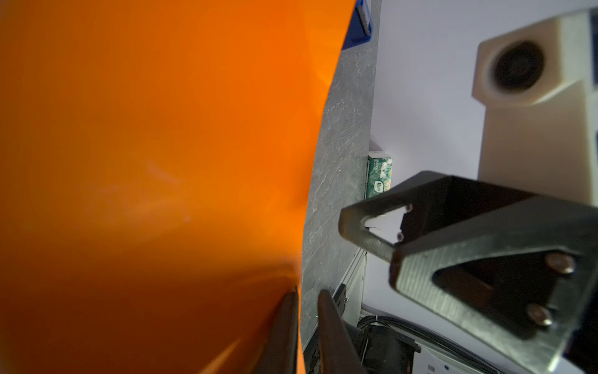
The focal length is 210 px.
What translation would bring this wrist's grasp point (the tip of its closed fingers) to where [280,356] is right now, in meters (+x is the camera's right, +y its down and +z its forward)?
(-0.006, -0.005, -0.034)

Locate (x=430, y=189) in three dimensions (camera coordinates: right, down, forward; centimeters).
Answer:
(8.0, 0.3, 13.1)

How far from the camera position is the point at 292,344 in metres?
0.065

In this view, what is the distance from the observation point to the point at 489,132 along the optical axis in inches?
4.73

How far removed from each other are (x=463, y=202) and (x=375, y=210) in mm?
58

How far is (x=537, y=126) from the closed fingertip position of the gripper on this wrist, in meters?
0.135

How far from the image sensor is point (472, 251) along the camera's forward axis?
0.255 ft

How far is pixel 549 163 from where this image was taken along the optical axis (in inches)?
3.85

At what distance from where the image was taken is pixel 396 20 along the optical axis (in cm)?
46.1

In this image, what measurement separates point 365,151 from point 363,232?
39.4cm

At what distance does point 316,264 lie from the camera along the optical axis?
1.047ft

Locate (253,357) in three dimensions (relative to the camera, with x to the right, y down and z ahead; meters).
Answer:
(-0.018, 0.061, 0.079)

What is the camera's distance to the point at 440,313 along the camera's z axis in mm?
82

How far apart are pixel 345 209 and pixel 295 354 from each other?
0.209 feet

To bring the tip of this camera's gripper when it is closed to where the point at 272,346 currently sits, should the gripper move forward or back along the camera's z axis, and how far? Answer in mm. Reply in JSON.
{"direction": "back", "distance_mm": 31}

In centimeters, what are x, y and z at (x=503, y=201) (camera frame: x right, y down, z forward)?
(10.3, 0.8, 10.8)

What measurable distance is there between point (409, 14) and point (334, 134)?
1.183 ft

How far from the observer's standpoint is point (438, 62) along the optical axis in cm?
45.8

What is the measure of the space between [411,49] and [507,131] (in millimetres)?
457

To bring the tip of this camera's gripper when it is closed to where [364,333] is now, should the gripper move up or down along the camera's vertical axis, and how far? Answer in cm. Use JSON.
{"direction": "down", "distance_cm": 19.4}

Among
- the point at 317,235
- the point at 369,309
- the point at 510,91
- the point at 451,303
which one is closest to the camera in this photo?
the point at 451,303

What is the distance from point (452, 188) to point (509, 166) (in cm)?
2.9

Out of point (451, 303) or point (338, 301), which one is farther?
point (338, 301)

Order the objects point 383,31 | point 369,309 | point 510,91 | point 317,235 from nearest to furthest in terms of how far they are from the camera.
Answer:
point 510,91
point 317,235
point 383,31
point 369,309

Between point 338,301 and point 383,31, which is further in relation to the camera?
point 383,31

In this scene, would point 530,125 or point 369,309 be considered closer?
point 530,125

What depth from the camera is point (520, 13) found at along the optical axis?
0.392 m
